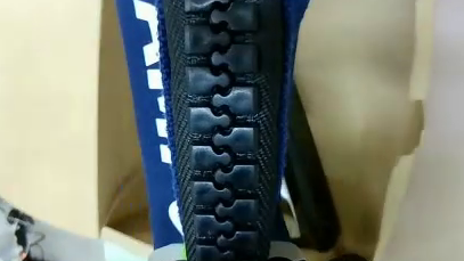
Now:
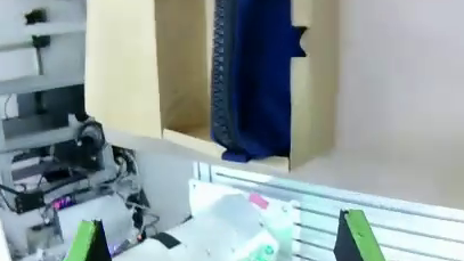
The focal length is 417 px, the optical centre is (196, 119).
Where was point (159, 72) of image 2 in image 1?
[99, 132]
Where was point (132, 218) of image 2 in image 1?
[15, 235]
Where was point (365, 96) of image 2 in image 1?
[440, 194]
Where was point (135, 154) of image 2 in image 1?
hidden
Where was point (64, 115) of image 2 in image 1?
out of view
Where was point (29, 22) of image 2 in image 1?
out of view
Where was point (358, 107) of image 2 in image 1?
[425, 209]
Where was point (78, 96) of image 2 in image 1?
out of view
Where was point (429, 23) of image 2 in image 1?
out of view
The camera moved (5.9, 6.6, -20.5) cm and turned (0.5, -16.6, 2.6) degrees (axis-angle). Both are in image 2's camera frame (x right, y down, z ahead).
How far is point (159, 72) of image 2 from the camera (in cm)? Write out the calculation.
Match in image 1: (99, 132)
Lens distortion: small
Without the rotation = (99, 132) rotated by (-0.5, 16.6, -2.6) degrees = (222, 137)
Parallax in y = 137 - 72 = 65 px
Pixels from centre = 137 - 119 = 18 px
Depth = (focal length * move down - pixels from centre * move ahead) / parallax = (417 * 6.6 - 18 * (-20.5)) / 65 = (2752.2 - (-369)) / 65 = 3121.2 / 65 = 48.0 cm
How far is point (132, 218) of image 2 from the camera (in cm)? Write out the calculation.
Match in image 1: (15, 235)
Lens distortion: too large to triangulate
Depth by eye ~ 224.0 cm
